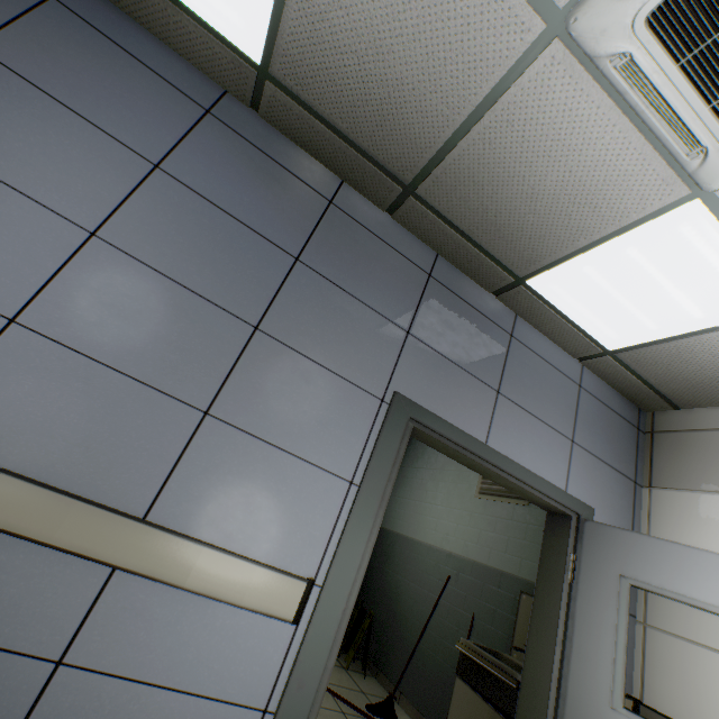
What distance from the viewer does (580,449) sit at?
9.16ft

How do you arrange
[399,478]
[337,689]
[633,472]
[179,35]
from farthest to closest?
[399,478]
[337,689]
[633,472]
[179,35]

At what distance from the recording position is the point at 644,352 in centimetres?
265

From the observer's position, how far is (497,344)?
264cm

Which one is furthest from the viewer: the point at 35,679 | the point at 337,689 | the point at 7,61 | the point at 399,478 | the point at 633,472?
the point at 399,478

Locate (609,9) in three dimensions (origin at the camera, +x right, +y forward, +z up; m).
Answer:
(0.86, 1.24, 1.20)

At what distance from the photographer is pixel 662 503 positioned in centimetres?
287

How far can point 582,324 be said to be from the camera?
8.66 feet

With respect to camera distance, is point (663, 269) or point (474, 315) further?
point (474, 315)

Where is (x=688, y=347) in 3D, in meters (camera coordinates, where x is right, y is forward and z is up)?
(2.25, 2.46, 0.08)

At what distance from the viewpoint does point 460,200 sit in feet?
7.02

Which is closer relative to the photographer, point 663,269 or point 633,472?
point 663,269

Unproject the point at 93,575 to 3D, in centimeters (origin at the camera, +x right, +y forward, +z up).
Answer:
(-101, 136, -82)

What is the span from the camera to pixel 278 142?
2.17m

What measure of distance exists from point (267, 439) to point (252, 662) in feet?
3.03

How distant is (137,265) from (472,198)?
5.96 feet

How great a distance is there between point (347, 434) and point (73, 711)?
143 cm

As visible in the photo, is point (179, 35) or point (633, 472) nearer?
point (179, 35)

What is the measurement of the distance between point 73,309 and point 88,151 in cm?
79

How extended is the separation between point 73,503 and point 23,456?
0.26 m

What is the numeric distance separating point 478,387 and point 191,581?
1.93m

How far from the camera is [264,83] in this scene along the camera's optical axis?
1983mm

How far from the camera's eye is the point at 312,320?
79.2 inches
